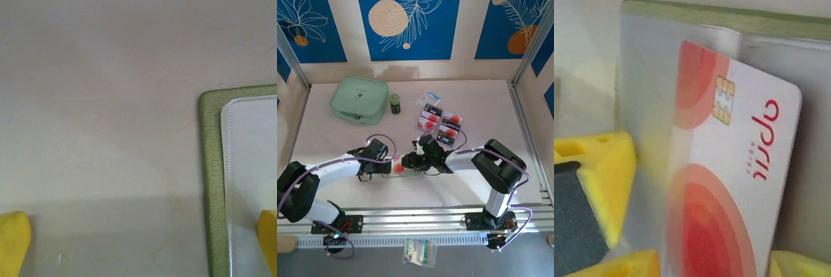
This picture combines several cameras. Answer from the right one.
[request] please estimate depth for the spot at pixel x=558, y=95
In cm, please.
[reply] 23.8 centimeters
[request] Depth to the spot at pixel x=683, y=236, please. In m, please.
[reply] 0.139 meters
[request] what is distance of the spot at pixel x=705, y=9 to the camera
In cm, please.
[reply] 12.4 centimeters
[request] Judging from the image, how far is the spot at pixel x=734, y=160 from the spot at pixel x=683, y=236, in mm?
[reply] 41 millimeters
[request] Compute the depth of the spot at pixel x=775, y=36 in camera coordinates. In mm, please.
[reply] 104 millimeters
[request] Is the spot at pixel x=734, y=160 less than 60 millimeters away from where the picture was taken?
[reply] no
